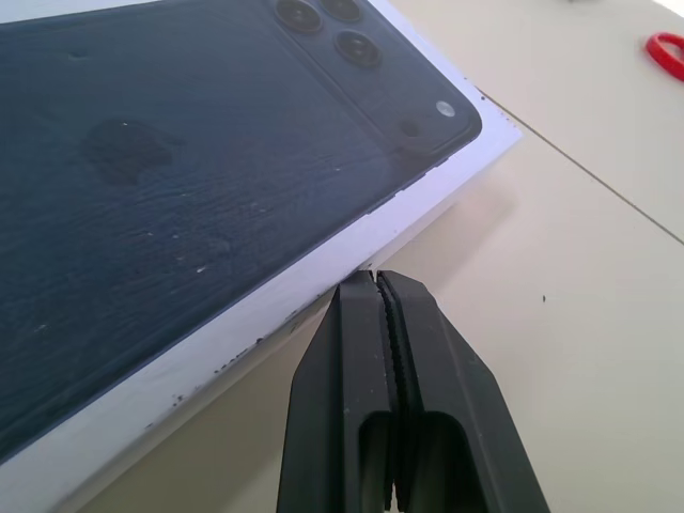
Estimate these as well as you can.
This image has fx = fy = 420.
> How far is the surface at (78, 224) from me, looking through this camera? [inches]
The depth is 3.2 inches.
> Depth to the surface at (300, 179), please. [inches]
Close to 4.0 inches.
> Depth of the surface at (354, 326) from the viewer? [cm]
Somewhere near 7.1 centimetres.
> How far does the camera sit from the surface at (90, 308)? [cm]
Depth: 7.4 centimetres.
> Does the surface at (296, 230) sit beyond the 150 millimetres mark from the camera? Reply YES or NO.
NO
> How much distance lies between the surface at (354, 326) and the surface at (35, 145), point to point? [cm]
Roughly 7.5 centimetres.
